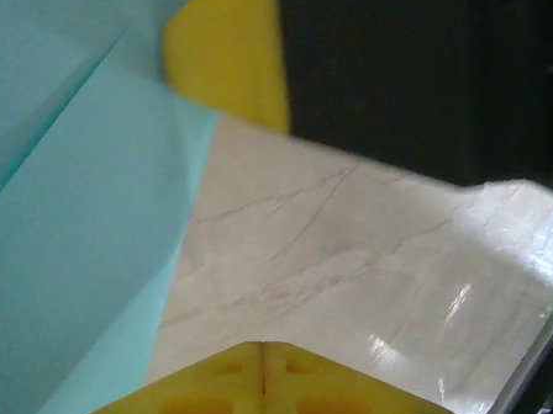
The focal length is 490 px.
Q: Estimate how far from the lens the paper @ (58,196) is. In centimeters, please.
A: 10.0 centimeters or so.
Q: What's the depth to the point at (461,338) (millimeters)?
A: It's about 220 millimeters away.
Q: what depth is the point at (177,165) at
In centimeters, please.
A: That's 11.7 centimeters.
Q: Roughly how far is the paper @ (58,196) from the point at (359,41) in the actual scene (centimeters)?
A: Estimated: 6.8 centimeters.
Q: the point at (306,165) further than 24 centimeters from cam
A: No.
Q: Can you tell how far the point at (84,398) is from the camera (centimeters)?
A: 11.1 centimeters.
